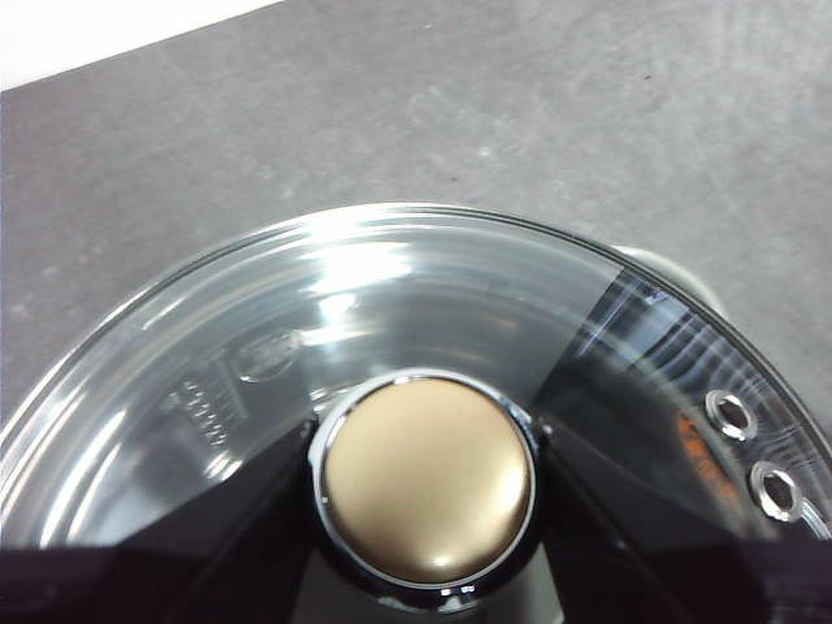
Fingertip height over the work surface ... 7.1 inches
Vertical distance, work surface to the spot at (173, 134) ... 0.0 inches
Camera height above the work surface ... 12.0 inches
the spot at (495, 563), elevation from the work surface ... 7.6 inches
